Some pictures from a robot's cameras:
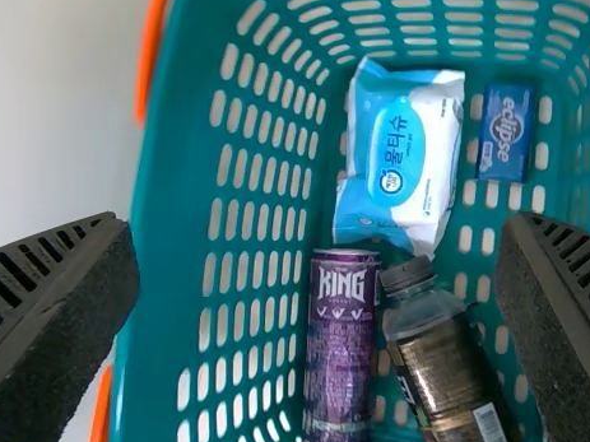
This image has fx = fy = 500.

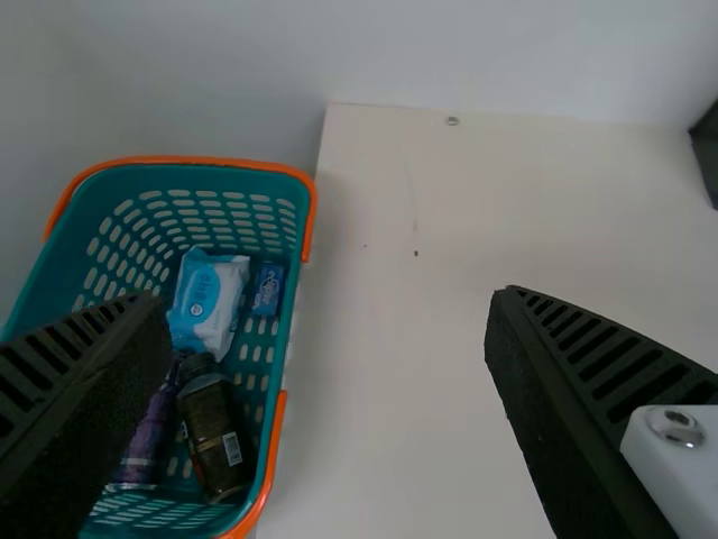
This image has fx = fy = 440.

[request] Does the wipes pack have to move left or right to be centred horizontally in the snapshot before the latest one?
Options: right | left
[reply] left
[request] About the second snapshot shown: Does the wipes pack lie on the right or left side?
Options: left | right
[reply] left
